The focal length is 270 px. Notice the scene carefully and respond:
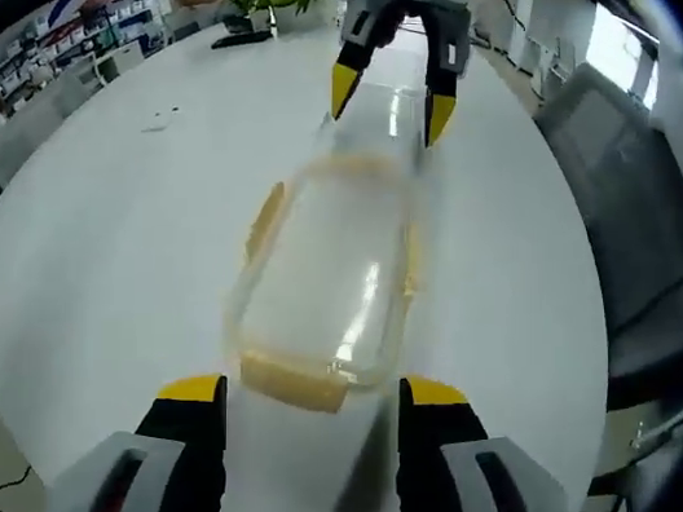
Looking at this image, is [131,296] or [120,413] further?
[131,296]

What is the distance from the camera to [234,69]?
16.41 inches

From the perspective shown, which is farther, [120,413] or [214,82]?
[214,82]

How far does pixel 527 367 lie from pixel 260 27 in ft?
3.194

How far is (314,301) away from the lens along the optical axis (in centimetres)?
17.7

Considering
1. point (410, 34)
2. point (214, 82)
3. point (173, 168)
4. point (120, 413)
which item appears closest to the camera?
point (120, 413)

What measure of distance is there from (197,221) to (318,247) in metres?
0.109

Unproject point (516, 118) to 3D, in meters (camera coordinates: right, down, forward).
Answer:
(0.302, -0.226, 0.347)

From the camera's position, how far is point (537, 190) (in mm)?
250

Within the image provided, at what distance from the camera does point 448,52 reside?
0.159 metres

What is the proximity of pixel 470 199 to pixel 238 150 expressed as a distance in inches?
9.40

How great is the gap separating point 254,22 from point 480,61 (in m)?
0.674

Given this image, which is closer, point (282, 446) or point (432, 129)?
point (282, 446)

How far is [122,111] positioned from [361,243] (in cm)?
56.0

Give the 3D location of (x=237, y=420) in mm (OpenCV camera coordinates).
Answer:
(-59, 99, 133)

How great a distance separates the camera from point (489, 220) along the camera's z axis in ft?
0.725

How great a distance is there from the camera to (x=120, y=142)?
29.2 cm

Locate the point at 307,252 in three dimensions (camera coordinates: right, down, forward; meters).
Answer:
(-0.025, -0.002, 0.196)

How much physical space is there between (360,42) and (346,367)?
9.17 inches

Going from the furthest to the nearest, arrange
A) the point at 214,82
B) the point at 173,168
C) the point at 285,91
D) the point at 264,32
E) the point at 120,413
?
the point at 264,32 > the point at 214,82 > the point at 285,91 > the point at 173,168 > the point at 120,413

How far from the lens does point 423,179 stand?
24.3 cm

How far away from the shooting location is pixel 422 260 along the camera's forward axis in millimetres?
197

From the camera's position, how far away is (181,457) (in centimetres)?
4.6
